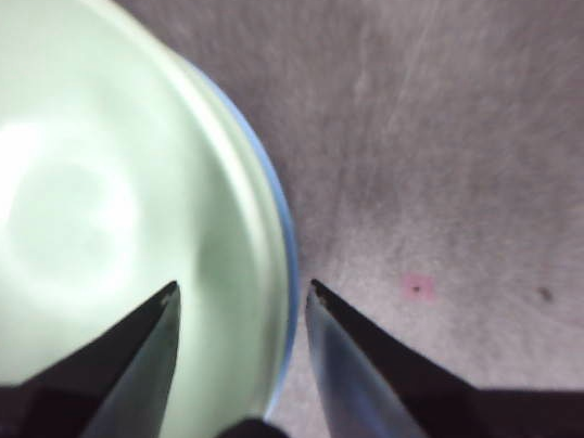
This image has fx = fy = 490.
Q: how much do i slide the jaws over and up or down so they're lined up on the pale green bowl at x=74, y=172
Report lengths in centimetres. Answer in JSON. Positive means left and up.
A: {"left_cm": 6.2, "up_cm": 1.7}
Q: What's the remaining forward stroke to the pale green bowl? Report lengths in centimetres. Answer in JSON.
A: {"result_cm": 5.5}
